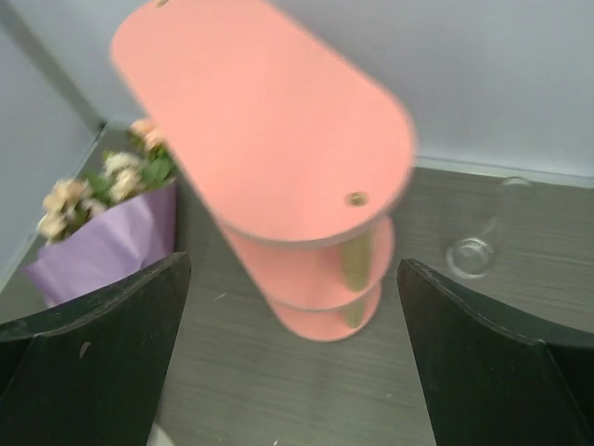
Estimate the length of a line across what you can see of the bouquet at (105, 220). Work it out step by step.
Physical size ~ 32.1 cm
Opposite edges: (27, 274), (175, 172)
Apparent size = sqrt((175 - 27)**2 + (274 - 172)**2) = 180 px
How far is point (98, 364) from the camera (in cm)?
8.4
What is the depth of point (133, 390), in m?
0.101
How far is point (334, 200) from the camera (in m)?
0.266
